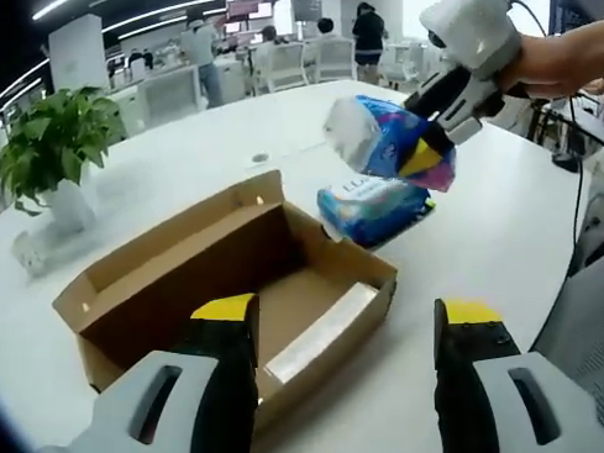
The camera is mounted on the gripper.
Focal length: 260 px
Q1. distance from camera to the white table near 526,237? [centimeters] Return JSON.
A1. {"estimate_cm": 30.3}

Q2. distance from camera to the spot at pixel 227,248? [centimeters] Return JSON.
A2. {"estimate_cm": 27.5}

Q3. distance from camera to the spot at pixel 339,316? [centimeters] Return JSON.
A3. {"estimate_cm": 21.1}

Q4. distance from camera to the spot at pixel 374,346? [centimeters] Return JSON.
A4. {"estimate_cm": 24.7}

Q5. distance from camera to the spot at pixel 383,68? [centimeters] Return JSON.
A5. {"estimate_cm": 325.2}

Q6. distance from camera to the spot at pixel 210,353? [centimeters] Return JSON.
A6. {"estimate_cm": 7.3}

